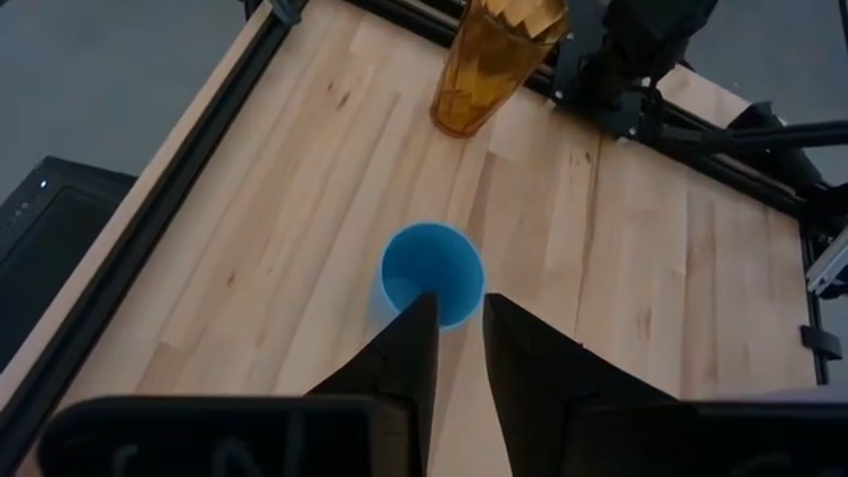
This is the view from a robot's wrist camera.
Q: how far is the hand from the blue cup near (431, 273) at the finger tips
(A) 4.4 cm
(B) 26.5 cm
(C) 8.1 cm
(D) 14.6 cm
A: B
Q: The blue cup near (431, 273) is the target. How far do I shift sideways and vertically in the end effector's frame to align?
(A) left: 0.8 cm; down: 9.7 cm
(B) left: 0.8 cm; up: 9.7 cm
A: A
